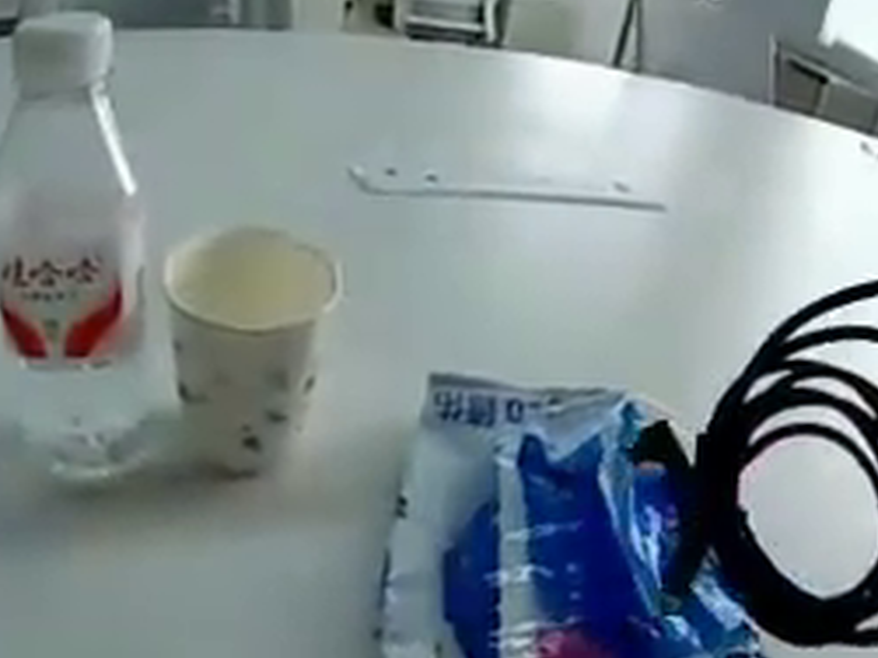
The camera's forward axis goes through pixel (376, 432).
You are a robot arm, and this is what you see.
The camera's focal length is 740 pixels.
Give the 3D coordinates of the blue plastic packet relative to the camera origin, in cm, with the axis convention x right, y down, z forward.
(6.7, 7.5, 23.4)
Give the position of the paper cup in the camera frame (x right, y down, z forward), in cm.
(-5.2, -5.2, 29.8)
